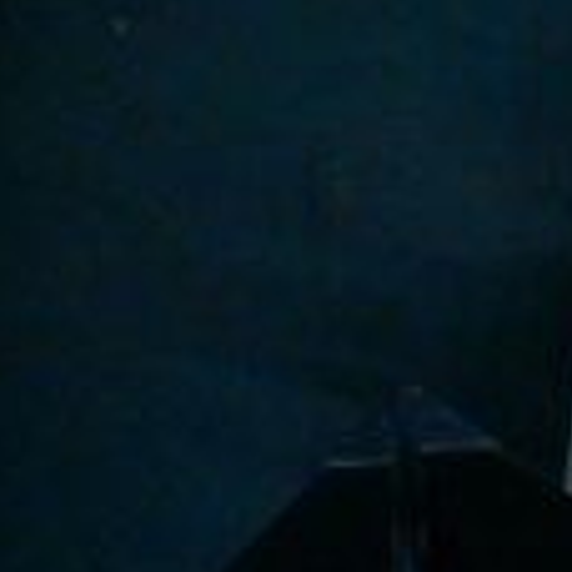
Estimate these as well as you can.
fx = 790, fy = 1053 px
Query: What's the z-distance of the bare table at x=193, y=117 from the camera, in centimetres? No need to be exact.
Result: about 32 cm
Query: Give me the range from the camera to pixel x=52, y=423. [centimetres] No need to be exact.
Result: about 32 cm
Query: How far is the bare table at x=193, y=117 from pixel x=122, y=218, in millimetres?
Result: about 41 mm
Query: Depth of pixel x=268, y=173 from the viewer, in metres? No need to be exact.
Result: about 0.31 m
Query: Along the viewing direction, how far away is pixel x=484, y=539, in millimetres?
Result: about 88 mm
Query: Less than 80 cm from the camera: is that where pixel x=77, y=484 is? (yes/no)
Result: yes
